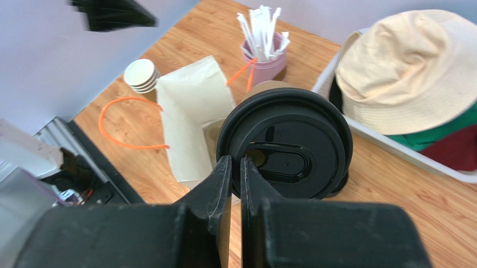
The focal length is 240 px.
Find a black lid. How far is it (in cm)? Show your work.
Pixel: (285, 127)
Edges: (218, 141), (351, 144)
Size in pixels = sqrt((351 - 218)^2 + (144 - 141)^2) = 133 px
Actual size: about 8.6 cm
Distance = focal length * actual size / size in pixels = 240 * 8.6 / 133 = 15.5 cm
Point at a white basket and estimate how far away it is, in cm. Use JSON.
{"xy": [439, 168], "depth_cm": 43.2}
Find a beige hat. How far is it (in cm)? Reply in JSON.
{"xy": [406, 70], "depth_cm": 44.0}
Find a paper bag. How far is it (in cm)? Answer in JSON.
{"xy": [194, 95], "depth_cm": 49.8}
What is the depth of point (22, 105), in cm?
74.0
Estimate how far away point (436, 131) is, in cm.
43.3
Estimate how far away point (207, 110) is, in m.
0.539
